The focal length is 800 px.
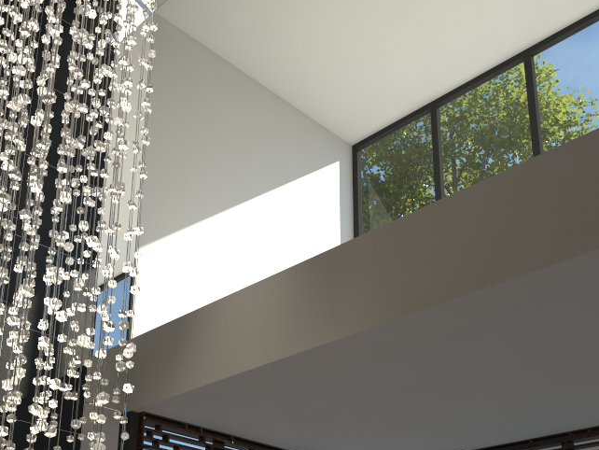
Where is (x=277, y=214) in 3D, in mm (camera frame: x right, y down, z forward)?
(-181, -75, 6731)

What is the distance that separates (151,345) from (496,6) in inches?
143

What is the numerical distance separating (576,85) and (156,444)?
4.06m

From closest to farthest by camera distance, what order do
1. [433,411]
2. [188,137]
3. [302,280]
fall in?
[302,280] < [433,411] < [188,137]

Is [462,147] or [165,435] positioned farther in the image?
[462,147]

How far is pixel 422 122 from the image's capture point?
7413 millimetres

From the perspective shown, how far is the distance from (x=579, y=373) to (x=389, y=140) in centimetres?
374

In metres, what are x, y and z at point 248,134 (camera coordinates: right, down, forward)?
(-0.42, -0.70, 6.81)

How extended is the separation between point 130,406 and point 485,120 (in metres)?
3.78

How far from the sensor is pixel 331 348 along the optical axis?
395 centimetres

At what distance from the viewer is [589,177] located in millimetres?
3255

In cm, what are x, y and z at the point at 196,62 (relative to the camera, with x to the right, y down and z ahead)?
(-81, -122, 664)

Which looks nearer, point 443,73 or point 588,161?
point 588,161

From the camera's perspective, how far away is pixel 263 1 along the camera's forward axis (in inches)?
252

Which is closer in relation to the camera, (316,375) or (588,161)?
(588,161)

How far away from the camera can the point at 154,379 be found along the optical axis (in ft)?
15.7

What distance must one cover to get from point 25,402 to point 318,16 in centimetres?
370

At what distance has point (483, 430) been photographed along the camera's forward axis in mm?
5213

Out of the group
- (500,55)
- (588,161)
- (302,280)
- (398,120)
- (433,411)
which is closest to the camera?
(588,161)

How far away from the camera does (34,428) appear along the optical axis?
2.97 metres

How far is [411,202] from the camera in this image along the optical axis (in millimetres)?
7129

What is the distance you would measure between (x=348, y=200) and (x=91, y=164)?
413cm

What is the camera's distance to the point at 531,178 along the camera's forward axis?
136 inches
